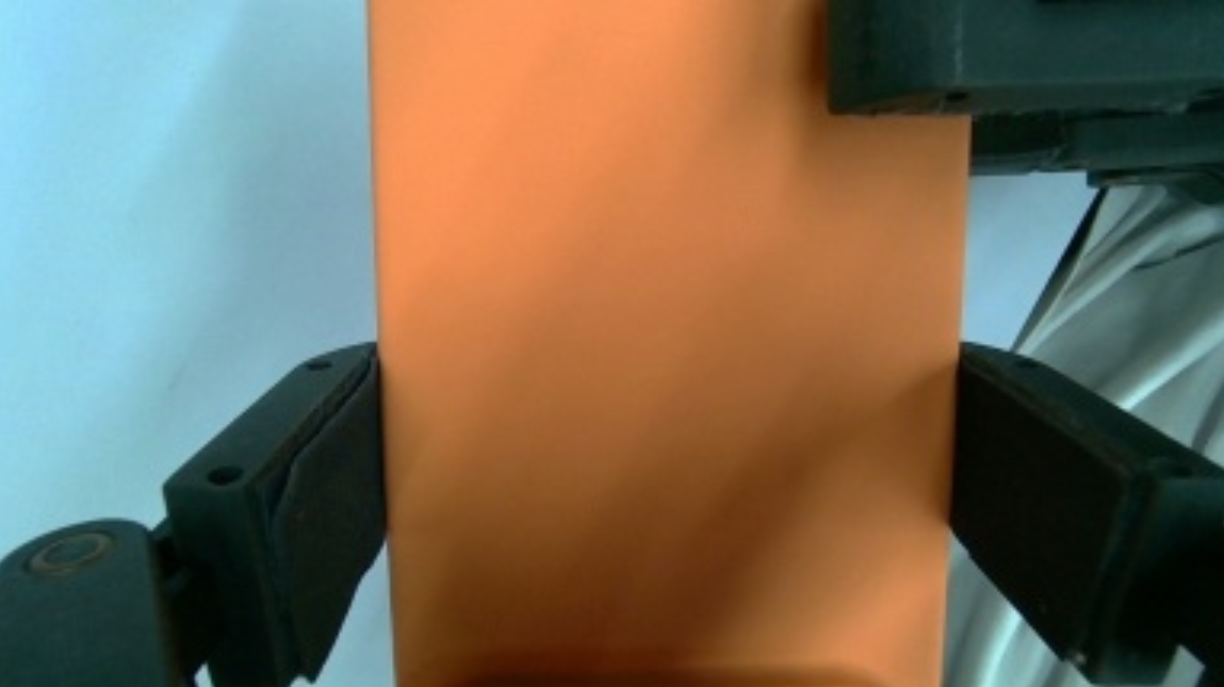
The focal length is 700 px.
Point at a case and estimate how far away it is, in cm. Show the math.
Pixel: (663, 321)
Edge pixels: (385, 383), (953, 383)
Size in the image = 953 - 385 = 568 px
Actual size ~ 6.8 cm
Distance from the camera = focal length * actual size / size in the image = 700 * 6.8 / 568 = 8.4 cm
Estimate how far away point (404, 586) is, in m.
0.086
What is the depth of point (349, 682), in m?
0.173
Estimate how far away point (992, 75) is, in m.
0.065
